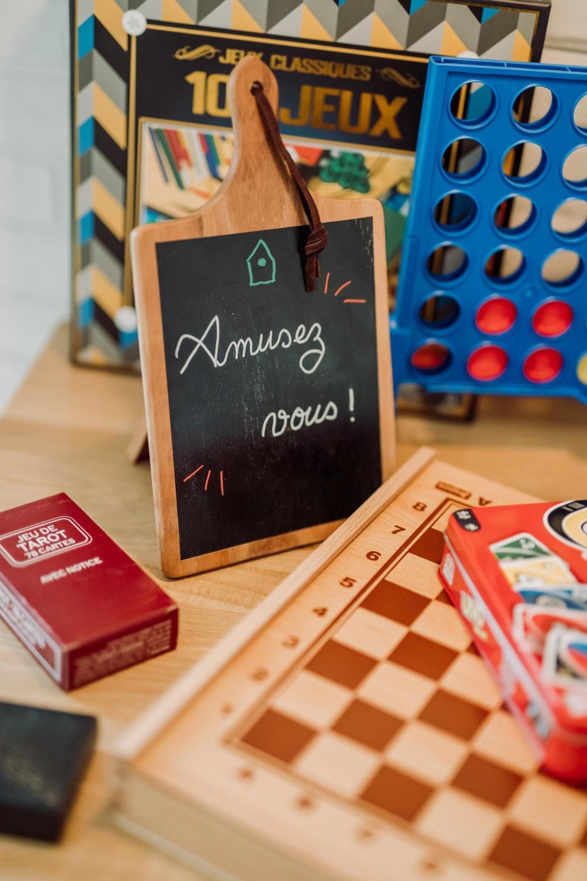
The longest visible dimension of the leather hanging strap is 0.108 m.
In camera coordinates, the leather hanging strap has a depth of 0.647 m.
